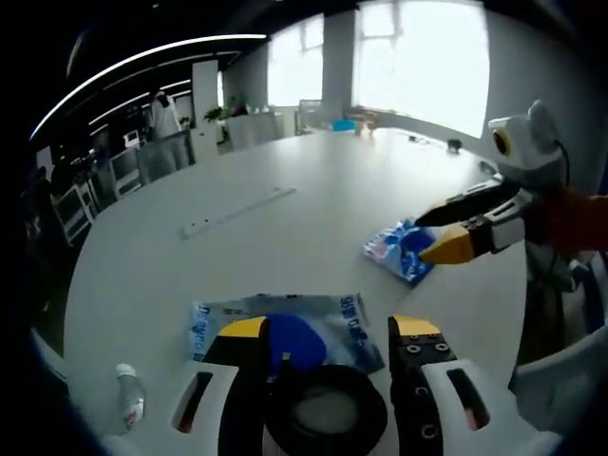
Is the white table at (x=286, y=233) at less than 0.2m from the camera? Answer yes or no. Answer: no
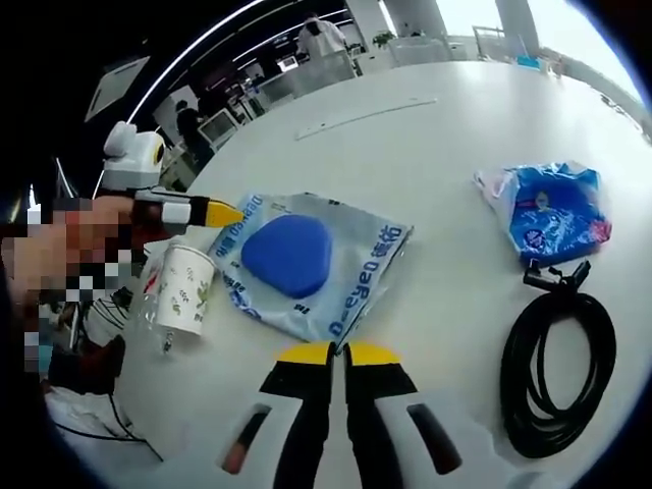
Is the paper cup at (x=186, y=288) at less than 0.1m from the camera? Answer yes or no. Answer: no
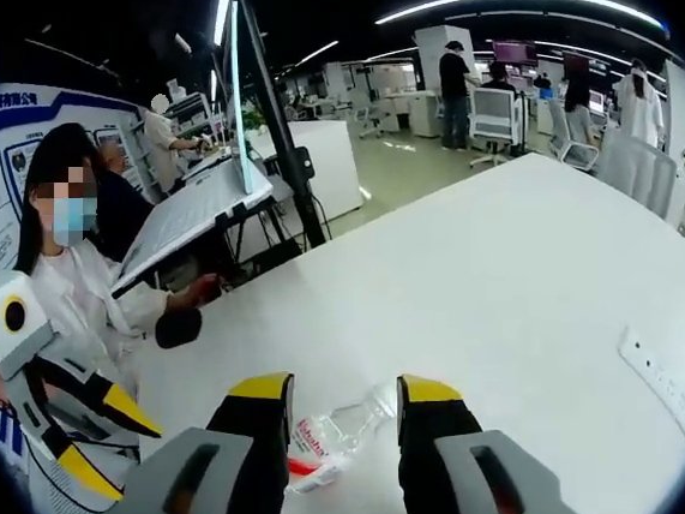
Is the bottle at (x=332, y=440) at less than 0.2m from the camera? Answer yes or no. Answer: yes
